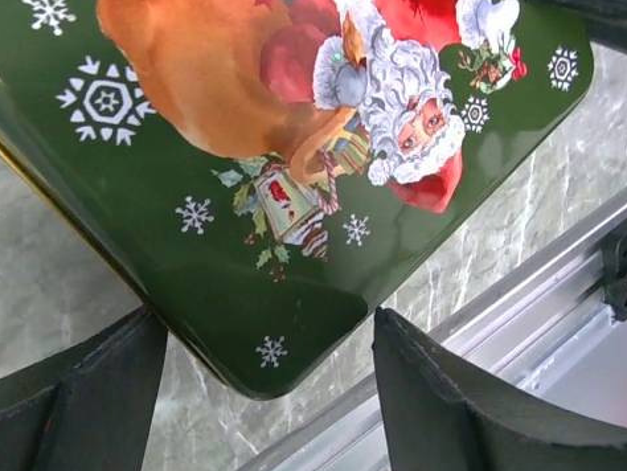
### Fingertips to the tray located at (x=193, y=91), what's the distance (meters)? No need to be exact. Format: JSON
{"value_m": 0.07}

